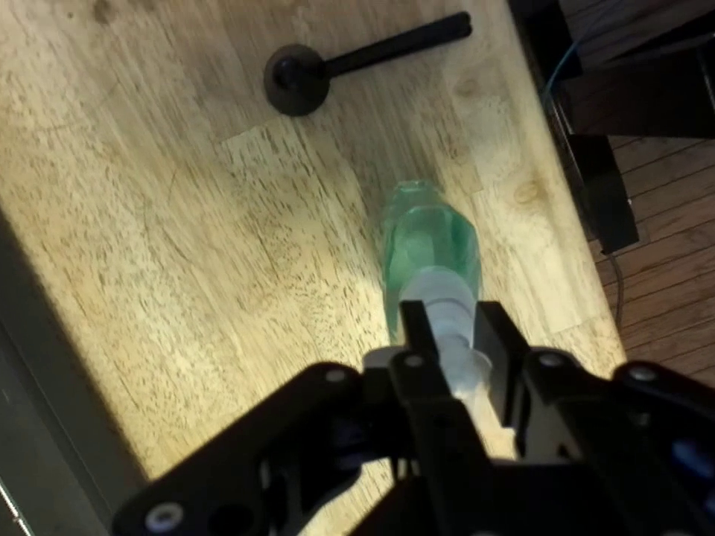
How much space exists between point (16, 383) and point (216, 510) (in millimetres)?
262

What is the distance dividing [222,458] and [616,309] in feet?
4.244

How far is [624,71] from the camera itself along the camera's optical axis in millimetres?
694

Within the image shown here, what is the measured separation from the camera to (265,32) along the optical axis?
291mm

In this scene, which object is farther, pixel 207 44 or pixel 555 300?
pixel 555 300

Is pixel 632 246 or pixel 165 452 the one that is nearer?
pixel 165 452

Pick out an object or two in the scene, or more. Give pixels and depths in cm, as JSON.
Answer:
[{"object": "bottle", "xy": [432, 235], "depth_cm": 21.3}]

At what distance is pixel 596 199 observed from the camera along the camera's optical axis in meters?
1.137

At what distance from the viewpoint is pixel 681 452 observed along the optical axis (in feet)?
0.362

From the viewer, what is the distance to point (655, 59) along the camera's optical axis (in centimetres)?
61.5

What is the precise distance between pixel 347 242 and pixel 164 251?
0.109m

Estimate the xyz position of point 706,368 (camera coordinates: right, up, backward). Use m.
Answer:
(0.805, -0.233, -1.266)

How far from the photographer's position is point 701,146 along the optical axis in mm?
1144

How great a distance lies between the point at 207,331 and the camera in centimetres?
33.3

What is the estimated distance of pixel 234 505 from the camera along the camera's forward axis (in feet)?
0.280

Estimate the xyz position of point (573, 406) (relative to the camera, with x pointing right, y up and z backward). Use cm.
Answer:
(4.0, -2.6, -10.2)

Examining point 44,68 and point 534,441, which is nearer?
point 534,441

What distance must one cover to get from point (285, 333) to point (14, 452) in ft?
0.502
